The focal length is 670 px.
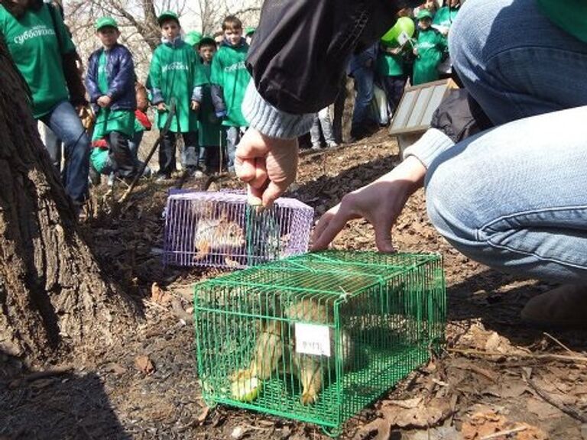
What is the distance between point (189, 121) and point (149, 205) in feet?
10.8

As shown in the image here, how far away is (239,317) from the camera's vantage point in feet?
5.81

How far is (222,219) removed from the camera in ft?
11.7

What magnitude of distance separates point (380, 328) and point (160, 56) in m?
6.62

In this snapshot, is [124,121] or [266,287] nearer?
[266,287]

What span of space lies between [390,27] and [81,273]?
1.46 metres

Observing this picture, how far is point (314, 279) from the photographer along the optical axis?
5.80ft

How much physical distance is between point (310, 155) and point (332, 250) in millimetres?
4903

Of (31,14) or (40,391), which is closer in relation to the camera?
(40,391)

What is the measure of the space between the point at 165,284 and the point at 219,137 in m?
4.99

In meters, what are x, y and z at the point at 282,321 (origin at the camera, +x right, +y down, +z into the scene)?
(-0.03, 0.26, 1.69)

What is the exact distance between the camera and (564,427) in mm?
1563

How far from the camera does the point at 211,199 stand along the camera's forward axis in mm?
3539

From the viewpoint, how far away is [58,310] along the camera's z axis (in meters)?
2.26

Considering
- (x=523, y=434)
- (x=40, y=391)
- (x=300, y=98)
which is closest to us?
(x=300, y=98)

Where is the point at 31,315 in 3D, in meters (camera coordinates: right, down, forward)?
(-0.85, 0.31, 2.17)

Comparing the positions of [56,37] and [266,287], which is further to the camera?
[56,37]

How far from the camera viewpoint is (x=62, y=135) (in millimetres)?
4520

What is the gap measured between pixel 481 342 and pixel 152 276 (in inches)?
65.7

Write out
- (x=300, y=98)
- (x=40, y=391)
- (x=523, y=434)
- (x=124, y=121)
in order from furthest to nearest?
(x=124, y=121)
(x=40, y=391)
(x=523, y=434)
(x=300, y=98)

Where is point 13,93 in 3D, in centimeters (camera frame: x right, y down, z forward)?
(-101, -46, 240)

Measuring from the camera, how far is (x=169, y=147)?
7.72m

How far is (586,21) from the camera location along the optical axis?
1481mm
